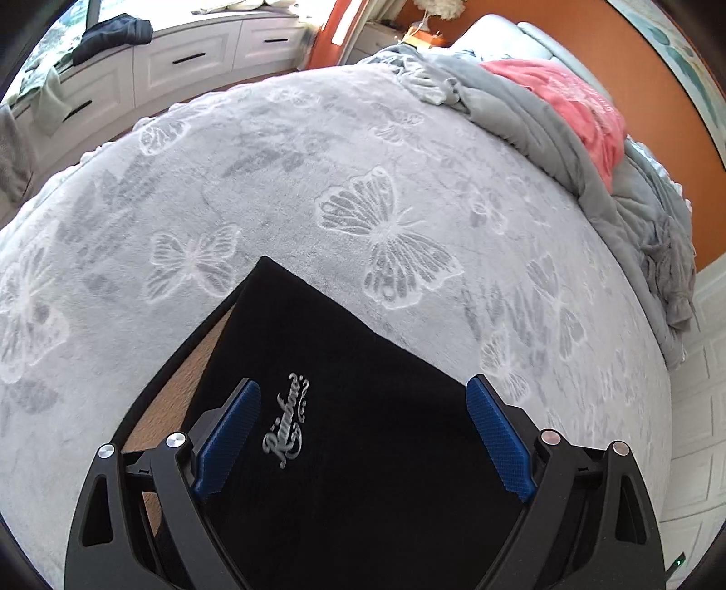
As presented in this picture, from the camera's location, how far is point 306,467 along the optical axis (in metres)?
0.127

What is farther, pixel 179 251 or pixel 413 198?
pixel 413 198

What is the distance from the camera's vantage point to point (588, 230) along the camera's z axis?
558 mm

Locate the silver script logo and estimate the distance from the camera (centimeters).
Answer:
(287, 420), 13.3 centimeters

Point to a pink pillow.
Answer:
(576,109)

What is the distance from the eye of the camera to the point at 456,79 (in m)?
0.449

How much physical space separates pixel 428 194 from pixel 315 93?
0.211 metres

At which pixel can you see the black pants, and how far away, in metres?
(354,454), 0.141 metres

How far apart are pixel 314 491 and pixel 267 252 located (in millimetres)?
148

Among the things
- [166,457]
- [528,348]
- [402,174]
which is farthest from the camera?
[402,174]

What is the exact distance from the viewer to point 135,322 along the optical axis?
0.402ft

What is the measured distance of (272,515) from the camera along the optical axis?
0.109m

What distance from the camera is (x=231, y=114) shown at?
0.716 ft

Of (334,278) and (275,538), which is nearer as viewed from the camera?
(275,538)

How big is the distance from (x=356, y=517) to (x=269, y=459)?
6.1 cm

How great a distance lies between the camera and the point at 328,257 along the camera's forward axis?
19.3cm

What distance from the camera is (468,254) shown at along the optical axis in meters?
0.258

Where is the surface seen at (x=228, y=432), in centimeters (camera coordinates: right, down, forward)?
(-4.7, 4.4, 8.2)

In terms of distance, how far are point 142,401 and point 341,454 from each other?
113mm

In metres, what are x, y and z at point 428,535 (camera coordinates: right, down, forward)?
(0.041, 0.150, 0.135)
